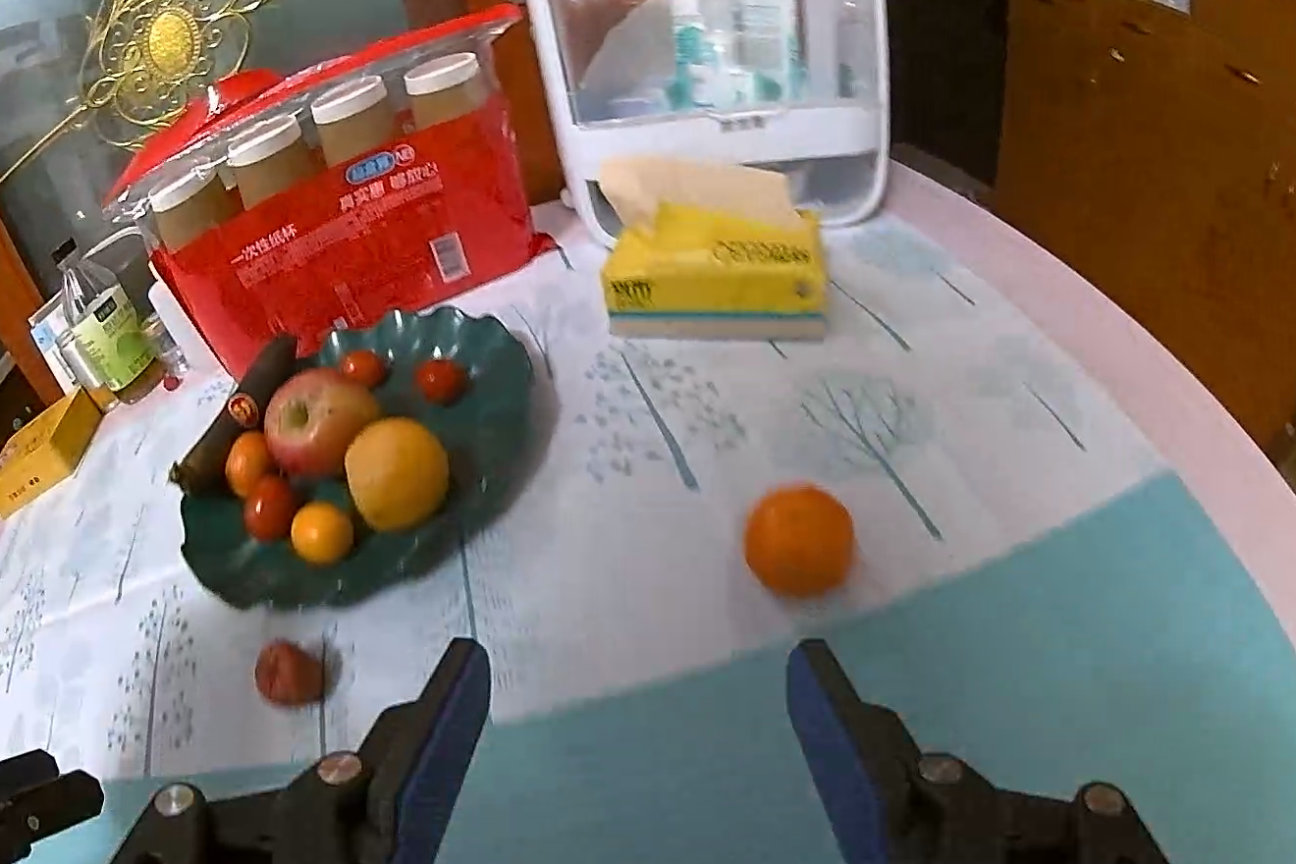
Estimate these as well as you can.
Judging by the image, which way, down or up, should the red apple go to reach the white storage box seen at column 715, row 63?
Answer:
Up
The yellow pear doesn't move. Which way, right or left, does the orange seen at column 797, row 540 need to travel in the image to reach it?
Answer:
Left
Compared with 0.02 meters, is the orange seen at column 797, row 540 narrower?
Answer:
No
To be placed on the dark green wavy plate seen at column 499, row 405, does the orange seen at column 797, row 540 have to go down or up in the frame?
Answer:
Up
